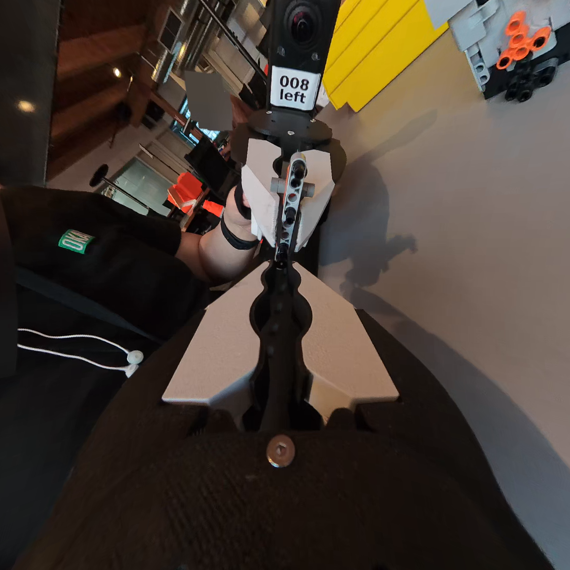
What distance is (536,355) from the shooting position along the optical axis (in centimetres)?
9.7

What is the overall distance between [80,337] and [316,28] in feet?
1.070

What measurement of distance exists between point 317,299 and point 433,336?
75 millimetres

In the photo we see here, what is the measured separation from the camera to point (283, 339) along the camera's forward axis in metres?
0.190

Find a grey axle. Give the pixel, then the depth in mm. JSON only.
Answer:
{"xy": [308, 190], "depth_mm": 134}

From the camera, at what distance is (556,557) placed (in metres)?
0.072

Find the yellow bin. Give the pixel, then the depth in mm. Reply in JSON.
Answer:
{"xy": [379, 52], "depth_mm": 325}

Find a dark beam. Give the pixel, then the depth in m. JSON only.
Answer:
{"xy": [276, 324], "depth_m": 0.208}

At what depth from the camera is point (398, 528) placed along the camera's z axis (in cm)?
4.0

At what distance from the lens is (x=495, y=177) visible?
0.496 ft

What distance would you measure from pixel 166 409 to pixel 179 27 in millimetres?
7242

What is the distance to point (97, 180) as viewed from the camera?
3807mm

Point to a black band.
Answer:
[237, 240]

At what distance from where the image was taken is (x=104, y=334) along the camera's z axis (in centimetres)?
24.7

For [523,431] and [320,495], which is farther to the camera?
[523,431]

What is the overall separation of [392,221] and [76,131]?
7006 millimetres

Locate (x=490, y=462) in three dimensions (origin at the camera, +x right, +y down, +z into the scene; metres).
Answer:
(0.078, 0.068, 0.091)

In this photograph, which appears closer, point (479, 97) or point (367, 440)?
point (367, 440)

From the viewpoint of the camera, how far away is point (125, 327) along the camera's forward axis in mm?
257

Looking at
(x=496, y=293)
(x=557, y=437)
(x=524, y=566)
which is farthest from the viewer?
(x=496, y=293)

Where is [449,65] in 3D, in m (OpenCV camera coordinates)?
(0.178, -0.237, 0.258)
